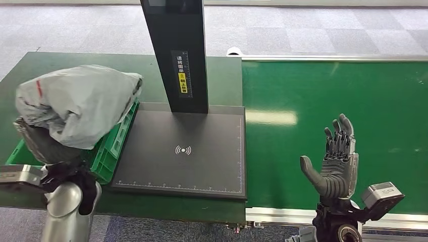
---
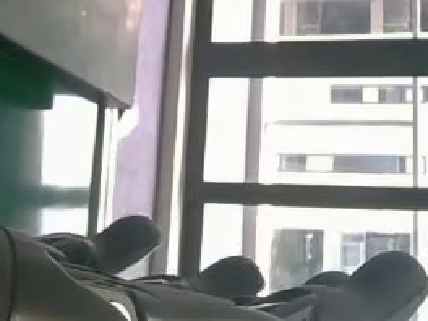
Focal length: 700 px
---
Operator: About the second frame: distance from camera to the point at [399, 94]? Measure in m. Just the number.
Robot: 2.23
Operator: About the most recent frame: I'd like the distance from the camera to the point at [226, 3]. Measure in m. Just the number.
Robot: 2.51
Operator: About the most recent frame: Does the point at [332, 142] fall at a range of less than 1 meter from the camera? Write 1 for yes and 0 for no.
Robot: 0
